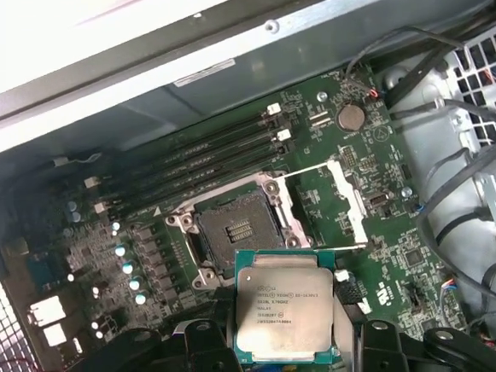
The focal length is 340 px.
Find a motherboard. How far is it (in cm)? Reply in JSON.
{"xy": [300, 167], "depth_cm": 27.0}
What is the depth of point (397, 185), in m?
0.270
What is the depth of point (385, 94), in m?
0.279
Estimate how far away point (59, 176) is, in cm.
25.4
